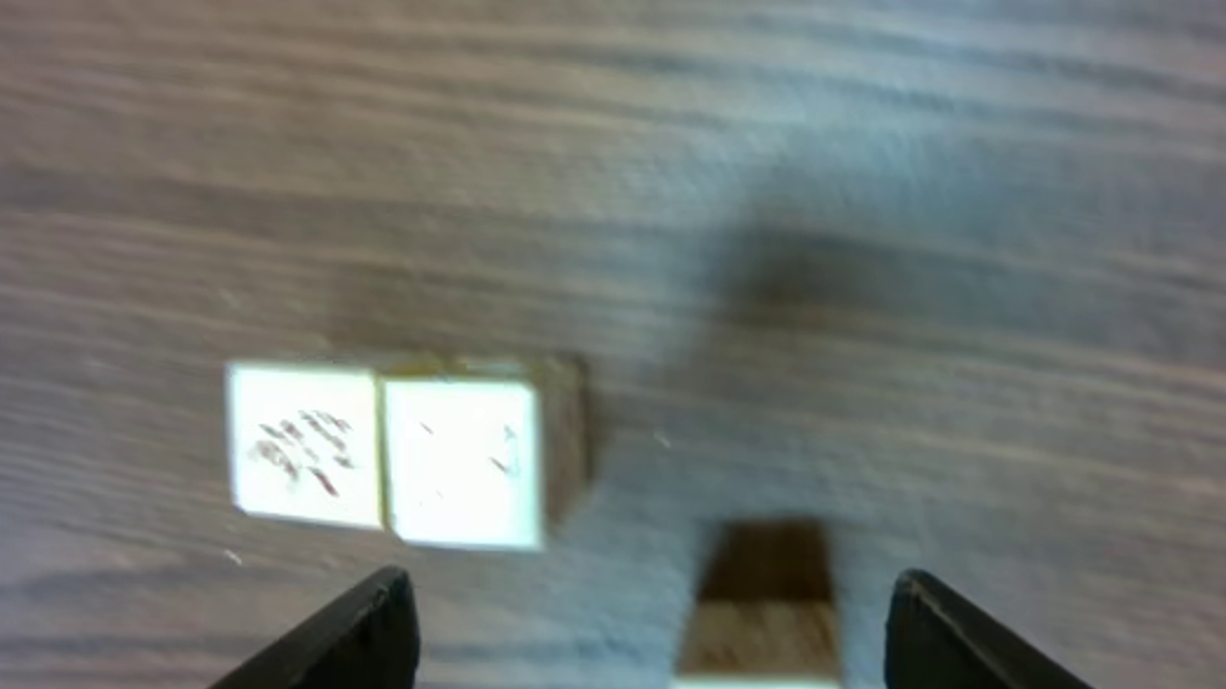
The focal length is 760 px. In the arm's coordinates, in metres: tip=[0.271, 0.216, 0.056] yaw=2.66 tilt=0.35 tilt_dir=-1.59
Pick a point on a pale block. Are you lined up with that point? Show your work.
Pale block: pixel (303, 406)
Spot straight below the gripper: (698, 461)
Offset right in the picture: about -0.071 m
Offset up in the picture: about 0.015 m
Picture right, in the arm's axes = (cos(yaw), sin(yaw)) = (cos(2.66), sin(2.66)) = (-0.886, 0.463)
Picture up, in the arm's axes = (-sin(yaw), cos(yaw)) = (-0.463, -0.886)
Move = offset right * picture right + offset up * picture up = -0.071 * (-0.886, 0.463) + 0.015 * (-0.463, -0.886) = (0.056, -0.046) m
Goal = tip + move = (0.271, 0.216) + (0.056, -0.046) = (0.327, 0.170) m
Length of the move = sqrt(0.056^2 + (-0.046)^2) = 0.072 m
Lined up (within 0.02 m)? 0.072 >= 0.02, so no
